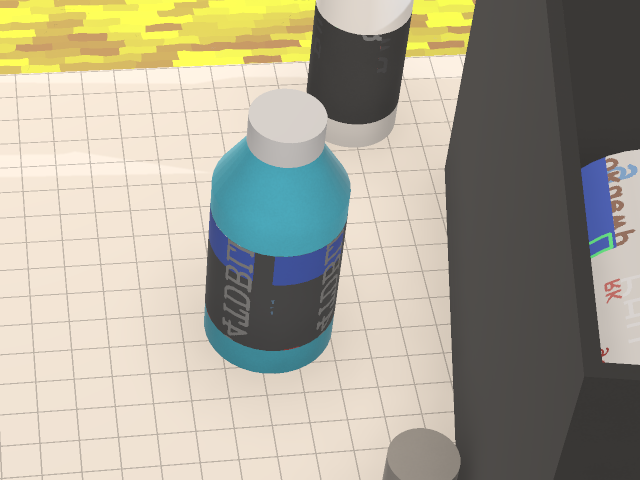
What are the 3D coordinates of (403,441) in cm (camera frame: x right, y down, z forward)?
(3.2, 7.7, 70.3)

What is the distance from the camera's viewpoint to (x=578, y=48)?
2.596ft

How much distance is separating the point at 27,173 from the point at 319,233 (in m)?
0.183

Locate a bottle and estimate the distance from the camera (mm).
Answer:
(276, 238), 701 mm

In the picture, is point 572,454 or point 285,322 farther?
point 285,322

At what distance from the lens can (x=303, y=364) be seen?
764mm

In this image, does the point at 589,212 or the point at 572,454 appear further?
the point at 589,212

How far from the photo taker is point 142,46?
1.874 m

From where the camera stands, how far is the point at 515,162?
25.04 inches

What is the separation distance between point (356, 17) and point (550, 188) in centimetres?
25.9

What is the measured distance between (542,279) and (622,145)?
0.928 ft

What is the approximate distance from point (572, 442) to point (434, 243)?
1.036 feet

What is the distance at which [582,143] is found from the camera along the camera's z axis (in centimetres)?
83.3

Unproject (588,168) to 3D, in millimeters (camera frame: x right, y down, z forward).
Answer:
(104, -28, 707)

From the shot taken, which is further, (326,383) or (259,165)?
(326,383)

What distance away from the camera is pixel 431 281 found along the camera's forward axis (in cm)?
80.4

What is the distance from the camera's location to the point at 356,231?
821 millimetres

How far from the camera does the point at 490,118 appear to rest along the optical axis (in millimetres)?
708
